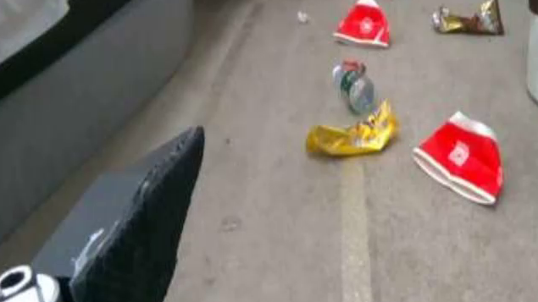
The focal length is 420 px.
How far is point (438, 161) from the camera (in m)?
0.70
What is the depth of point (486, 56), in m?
1.05
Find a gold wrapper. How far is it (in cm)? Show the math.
Location: (368, 137)
Edge pixels: (309, 153), (397, 120)
Size in the image = √((397 - 309)² + (153 - 120)²) = 94 px
True size ≈ 17.4 cm
Distance from the camera = focal length × true size / size in the image = 420 × 17.4 / 94 = 77.7 cm
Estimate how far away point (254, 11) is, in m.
1.46
